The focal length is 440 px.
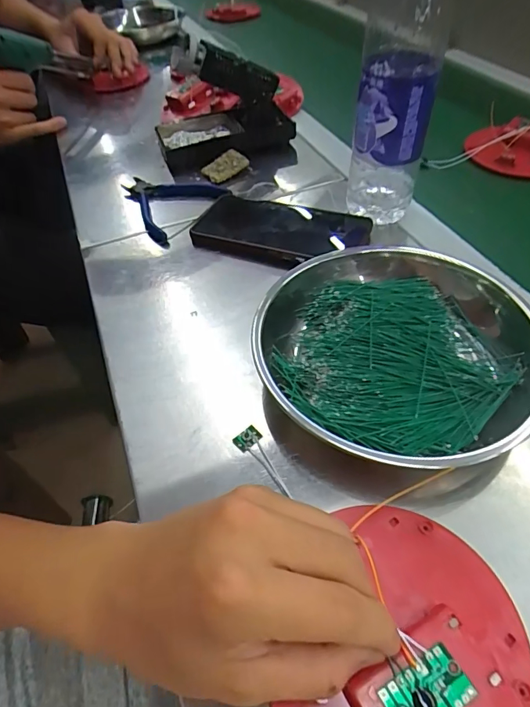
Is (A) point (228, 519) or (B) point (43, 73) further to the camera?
(B) point (43, 73)

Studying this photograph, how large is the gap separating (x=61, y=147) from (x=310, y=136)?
353 mm

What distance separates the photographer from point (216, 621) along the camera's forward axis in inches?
6.07

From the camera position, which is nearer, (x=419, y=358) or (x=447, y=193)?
(x=419, y=358)

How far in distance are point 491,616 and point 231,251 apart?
33.3 cm

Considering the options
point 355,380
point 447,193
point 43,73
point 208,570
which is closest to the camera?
point 208,570

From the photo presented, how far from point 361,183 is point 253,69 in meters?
0.209

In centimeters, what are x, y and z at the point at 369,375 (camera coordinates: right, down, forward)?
(6.8, 1.4, 28.8)

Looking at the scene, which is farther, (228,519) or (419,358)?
(419,358)

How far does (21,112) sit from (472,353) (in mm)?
664

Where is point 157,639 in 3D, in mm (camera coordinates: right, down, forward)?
(-41, 109, 169)

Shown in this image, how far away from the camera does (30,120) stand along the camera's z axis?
0.617 meters

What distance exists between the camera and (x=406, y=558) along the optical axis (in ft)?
0.769

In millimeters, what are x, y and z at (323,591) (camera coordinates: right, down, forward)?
(22, 90, 168)

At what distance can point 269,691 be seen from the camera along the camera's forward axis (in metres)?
0.174

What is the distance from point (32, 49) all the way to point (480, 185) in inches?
24.78

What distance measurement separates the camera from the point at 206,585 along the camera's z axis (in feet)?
0.514

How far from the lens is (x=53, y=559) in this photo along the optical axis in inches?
8.58

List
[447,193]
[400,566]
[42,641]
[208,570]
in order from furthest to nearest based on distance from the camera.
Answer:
[447,193], [42,641], [400,566], [208,570]

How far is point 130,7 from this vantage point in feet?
3.549

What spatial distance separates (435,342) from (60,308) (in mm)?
670

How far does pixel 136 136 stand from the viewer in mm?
769

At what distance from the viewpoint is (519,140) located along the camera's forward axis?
516mm
